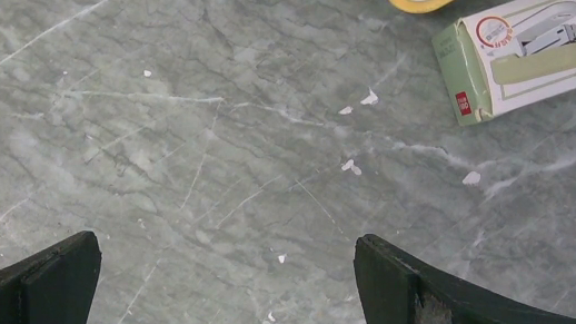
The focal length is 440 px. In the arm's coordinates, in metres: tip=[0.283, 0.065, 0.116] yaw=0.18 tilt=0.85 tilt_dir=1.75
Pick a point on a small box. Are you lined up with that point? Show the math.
Small box: at (519, 52)
Where the gripper would land, going straight down: (237, 210)
Gap right in the picture ≈ 0.143 m
Gap up in the picture ≈ 0.083 m
Picture right, in the arm's axes = (cos(yaw), sin(yaw)) = (cos(0.18), sin(0.18)) = (0.984, 0.179)
Picture up, in the arm's axes = (-sin(yaw), cos(yaw)) = (-0.179, 0.984)
Move = gap right * picture right + gap up * picture up = 0.143 * (0.984, 0.179) + 0.083 * (-0.179, 0.984) = (0.126, 0.107) m
Target = tip + move = (0.283, 0.065) + (0.126, 0.107) = (0.409, 0.172) m
Length of the move = sqrt(0.126^2 + 0.107^2) = 0.165 m
Lined up (within 0.02 m)? 0.165 >= 0.02, so no
